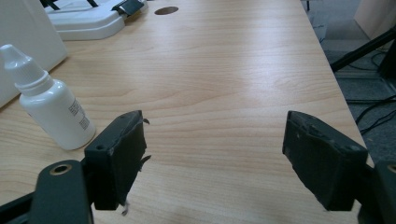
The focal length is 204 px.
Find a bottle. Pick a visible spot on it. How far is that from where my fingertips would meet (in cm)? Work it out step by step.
Where the fingertips would meet: at (213, 123), depth: about 11.2 cm
Bottle: at (51, 106), depth: about 13.8 cm
Forward = object depth - fingertip depth = 13.8 - 11.2 = 2.6 cm
Right of the fingertips: about -10.9 cm
Down from the fingertips: about -1.0 cm
Total distance = sqrt(forward^2 + right^2 + down^2) = sqrt(2.6^2 + (-10.9)^2 + (-1.0)^2) = 11.3 cm
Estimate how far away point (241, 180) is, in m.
0.12
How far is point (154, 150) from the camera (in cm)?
15.1
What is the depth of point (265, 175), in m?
0.12
